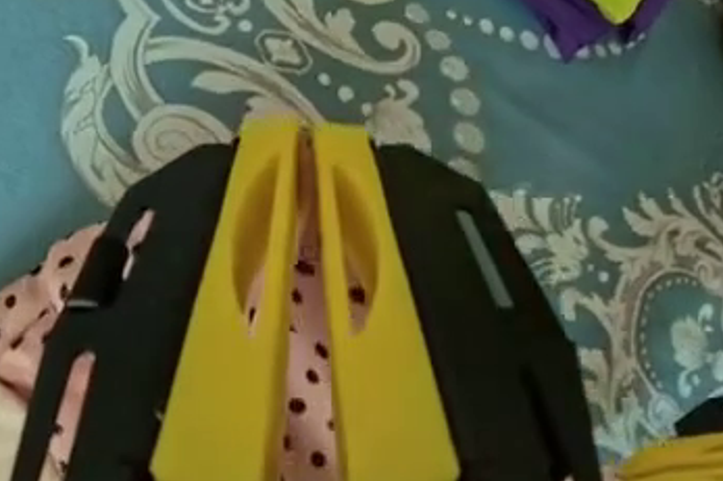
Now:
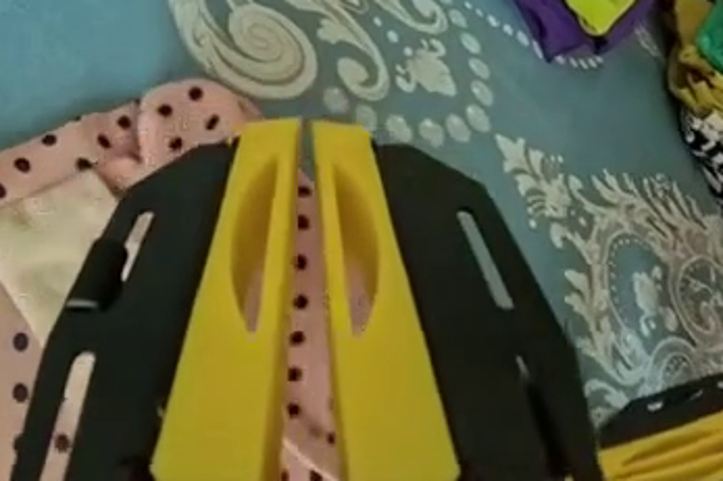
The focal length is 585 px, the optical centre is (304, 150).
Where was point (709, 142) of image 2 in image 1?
out of view
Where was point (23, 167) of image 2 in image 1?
out of view
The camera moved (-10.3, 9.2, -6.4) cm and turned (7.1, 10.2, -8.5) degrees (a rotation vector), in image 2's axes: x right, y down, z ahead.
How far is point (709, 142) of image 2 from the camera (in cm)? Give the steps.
Same point in image 1: out of view, so can't triangulate
Depth ≈ 54.8 cm
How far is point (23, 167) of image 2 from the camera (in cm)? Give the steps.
Same point in image 1: out of view, so can't triangulate
Depth ≈ 24.2 cm
